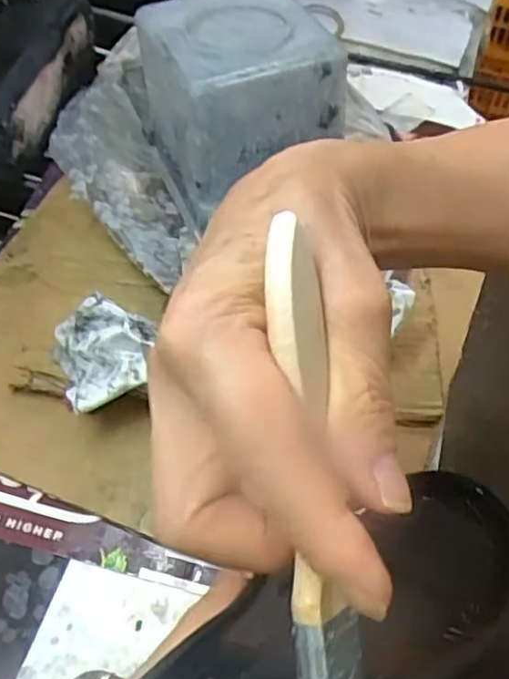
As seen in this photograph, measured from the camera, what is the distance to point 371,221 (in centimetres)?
23.8

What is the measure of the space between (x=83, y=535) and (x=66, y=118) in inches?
11.99

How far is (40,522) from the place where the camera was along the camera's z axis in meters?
0.38

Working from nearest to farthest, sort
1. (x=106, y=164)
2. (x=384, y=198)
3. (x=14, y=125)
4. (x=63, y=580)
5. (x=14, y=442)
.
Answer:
(x=384, y=198) < (x=63, y=580) < (x=14, y=442) < (x=106, y=164) < (x=14, y=125)

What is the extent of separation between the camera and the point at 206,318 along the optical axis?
17.0 centimetres

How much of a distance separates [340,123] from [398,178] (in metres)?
0.20

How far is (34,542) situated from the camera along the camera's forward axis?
369 millimetres

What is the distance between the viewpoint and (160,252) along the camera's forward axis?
0.46 metres

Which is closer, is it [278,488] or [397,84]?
[278,488]

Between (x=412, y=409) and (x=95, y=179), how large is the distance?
10.58 inches

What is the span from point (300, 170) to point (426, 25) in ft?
1.76

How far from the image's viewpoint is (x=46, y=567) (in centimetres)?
36.1

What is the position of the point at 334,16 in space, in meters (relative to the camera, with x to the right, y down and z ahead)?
(0.076, -0.304, 0.652)

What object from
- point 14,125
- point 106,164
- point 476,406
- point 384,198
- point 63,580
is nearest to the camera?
point 384,198

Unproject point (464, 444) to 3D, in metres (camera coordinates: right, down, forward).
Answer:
(0.391, 0.195, 1.256)

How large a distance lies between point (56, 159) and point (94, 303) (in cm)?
17.5

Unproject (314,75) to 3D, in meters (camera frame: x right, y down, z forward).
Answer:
(0.034, -0.149, 0.389)

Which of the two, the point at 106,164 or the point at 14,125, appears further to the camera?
the point at 14,125

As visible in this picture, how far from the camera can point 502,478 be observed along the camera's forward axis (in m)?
1.25

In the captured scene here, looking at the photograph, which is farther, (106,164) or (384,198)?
(106,164)

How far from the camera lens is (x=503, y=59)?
1.25 m

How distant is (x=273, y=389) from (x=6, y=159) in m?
0.47

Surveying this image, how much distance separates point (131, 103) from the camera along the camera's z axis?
20.46 inches
